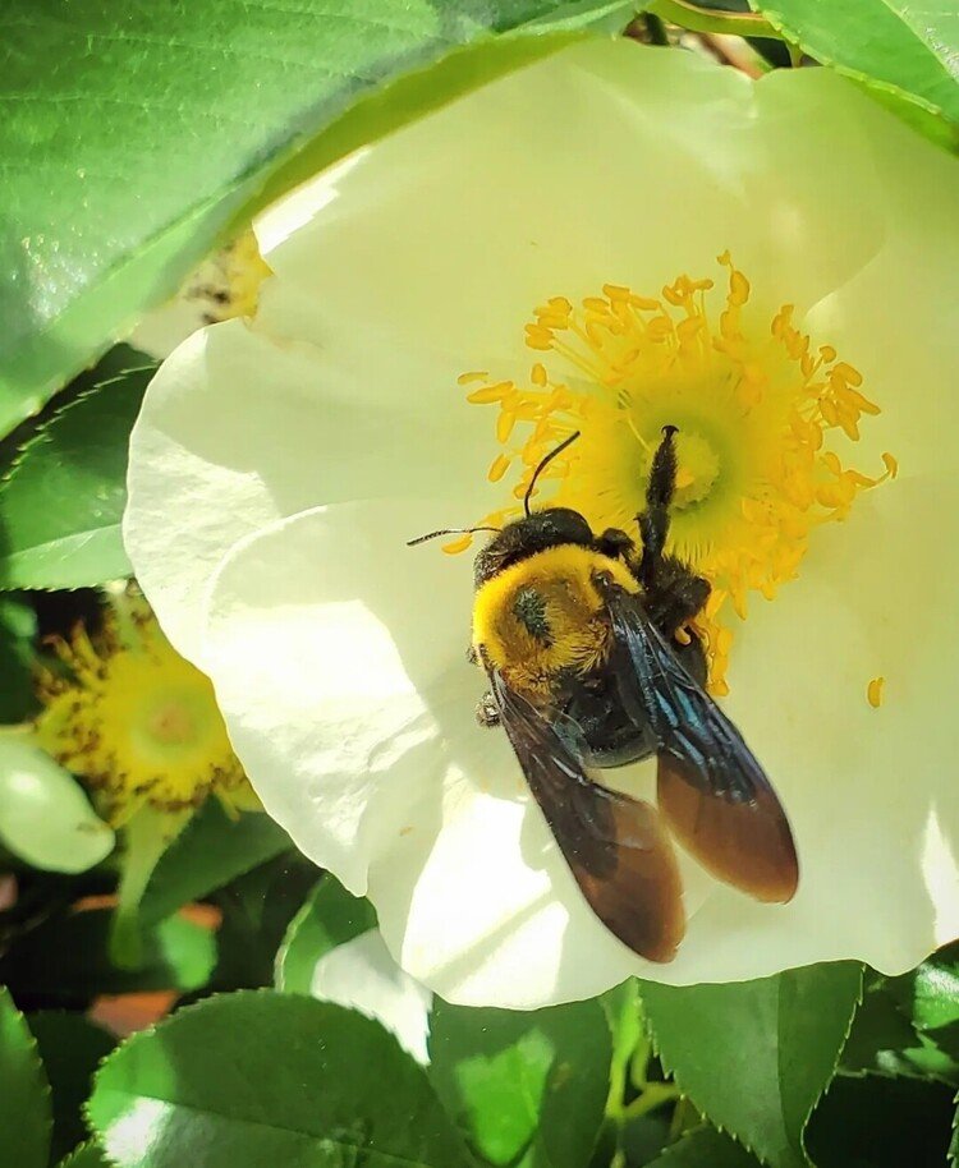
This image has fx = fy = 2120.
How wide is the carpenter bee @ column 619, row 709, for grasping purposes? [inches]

Around 0.5 inches, I'd say.

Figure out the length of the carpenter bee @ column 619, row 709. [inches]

Estimated 1.1 inches.

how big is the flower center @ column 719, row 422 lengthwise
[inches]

I'd guess 1.0 inches.

